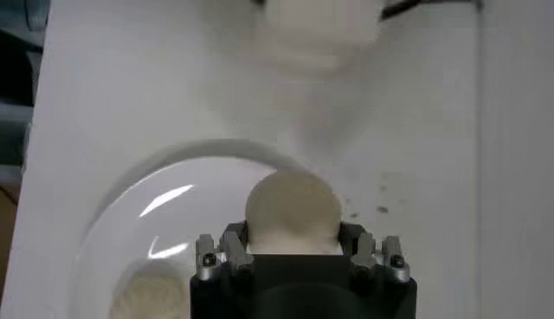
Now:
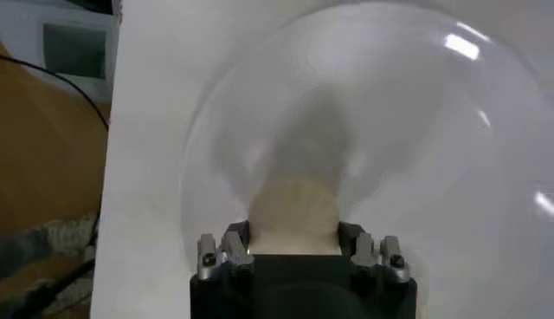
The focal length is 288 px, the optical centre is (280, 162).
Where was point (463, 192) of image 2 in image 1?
hidden
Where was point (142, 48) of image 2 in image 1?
[42, 187]
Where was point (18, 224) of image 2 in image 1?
out of view
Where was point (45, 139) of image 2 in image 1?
out of view
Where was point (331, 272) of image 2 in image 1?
on the gripper
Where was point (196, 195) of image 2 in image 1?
[83, 300]
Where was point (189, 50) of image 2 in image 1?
[80, 187]
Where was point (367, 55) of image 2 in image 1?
[209, 185]
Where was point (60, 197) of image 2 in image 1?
out of view
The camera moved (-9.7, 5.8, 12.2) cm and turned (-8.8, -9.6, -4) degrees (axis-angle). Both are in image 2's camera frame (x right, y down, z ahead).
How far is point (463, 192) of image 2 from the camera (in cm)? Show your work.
Match in image 1: hidden, so can't triangulate
Depth by eye ~ 24.8 cm
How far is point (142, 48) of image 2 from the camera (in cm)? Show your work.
Match in image 1: (42, 187)
Lens distortion: small
Without the rotation = (42, 187) rotated by (8.8, 9.6, 4) degrees = (114, 129)
Parallax in y = 129 - 48 = 81 px
Pixels from centre = 129 - 162 = -33 px
Depth = (focal length * move down - pixels from centre * move ahead) / parallax = (288 * 5.8 - (-33) * 12.2) / 81 = (1670.4 - (-402.6)) / 81 = 2073 / 81 = 25.6 cm
